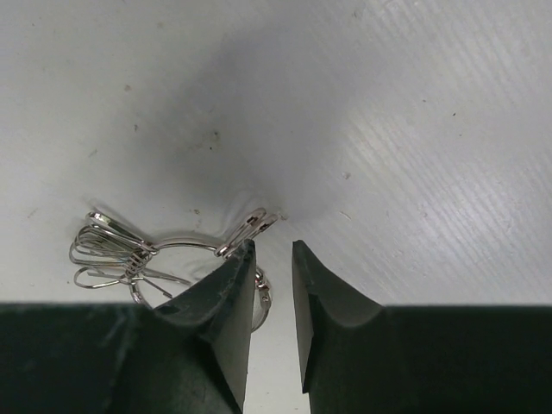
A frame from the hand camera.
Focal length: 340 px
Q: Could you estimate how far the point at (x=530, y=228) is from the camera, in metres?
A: Approx. 0.153 metres
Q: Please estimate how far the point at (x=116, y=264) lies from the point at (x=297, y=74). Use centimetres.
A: Approx. 14.5 centimetres
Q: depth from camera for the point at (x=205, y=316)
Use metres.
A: Approx. 0.068 metres
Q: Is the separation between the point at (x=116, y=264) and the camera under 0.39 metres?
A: Yes
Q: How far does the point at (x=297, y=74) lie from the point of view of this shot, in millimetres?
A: Approx. 127 millimetres
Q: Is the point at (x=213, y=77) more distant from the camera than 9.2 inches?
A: No
